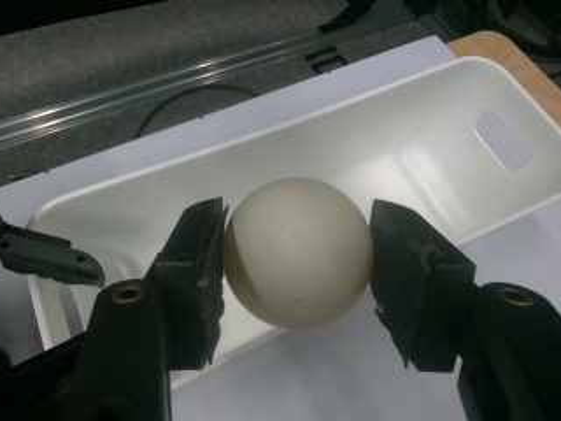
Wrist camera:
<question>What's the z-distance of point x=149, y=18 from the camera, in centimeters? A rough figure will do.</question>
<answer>Its depth is about 126 cm.</answer>
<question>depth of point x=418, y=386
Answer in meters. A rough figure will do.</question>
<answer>Roughly 0.25 m.</answer>
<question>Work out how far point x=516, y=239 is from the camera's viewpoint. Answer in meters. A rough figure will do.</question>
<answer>It's about 0.30 m away.</answer>
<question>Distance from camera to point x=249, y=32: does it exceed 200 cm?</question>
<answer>Nope</answer>
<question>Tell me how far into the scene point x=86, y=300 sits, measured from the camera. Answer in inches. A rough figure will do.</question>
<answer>Close to 8 in.</answer>
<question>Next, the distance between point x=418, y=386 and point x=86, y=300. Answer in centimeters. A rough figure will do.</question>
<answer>Looks like 21 cm.</answer>
